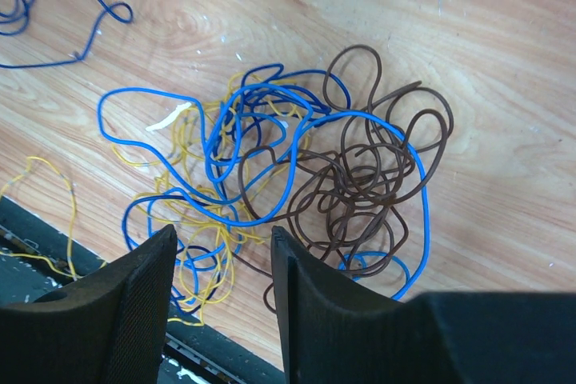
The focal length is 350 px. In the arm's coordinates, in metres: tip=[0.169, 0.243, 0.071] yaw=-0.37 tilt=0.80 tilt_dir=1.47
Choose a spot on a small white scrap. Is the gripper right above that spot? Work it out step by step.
Small white scrap: at (170, 119)
Where the gripper would land: (243, 222)
Offset right in the image ≈ -0.055 m
Offset up in the image ≈ 0.056 m
Image right, in the arm's axes = (cos(yaw), sin(yaw)) = (cos(-0.37), sin(-0.37)) = (0.932, -0.362)
Image up, in the arm's axes = (-sin(yaw), cos(yaw)) = (0.362, 0.932)
Move = offset right × image right + offset up × image up = -0.055 × (0.932, -0.362) + 0.056 × (0.362, 0.932) = (-0.031, 0.072) m
Target = tip + move = (0.169, 0.243) + (-0.031, 0.072) = (0.138, 0.315) m
Distance to move = √((-0.031)² + 0.072²) = 0.078 m
Lined up (within 0.02 m)? 0.078 ≥ 0.02, so no
